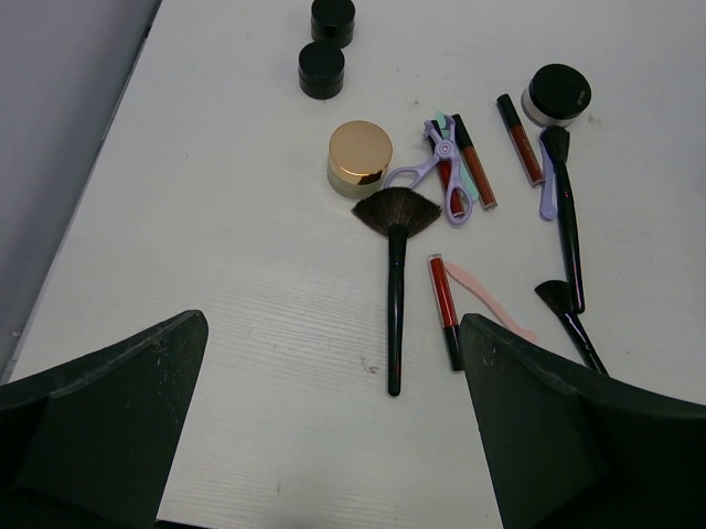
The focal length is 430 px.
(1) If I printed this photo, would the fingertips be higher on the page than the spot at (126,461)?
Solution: Yes
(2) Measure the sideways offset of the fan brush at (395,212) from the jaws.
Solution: 0.047 meters to the right
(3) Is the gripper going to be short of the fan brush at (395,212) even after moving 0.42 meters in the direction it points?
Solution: No
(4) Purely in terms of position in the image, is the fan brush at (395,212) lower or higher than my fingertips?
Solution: Higher
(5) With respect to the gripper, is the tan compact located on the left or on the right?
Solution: Right
